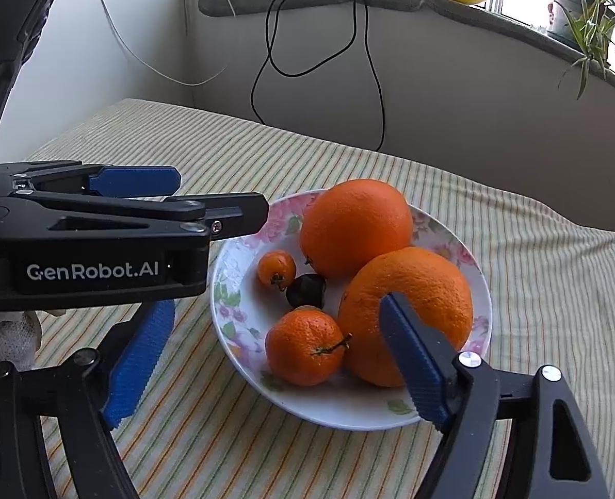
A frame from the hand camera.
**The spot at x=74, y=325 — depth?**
Looks like 6.9 in.

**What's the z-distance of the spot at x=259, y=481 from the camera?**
It's about 5.2 in away.

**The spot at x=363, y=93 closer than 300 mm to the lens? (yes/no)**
No

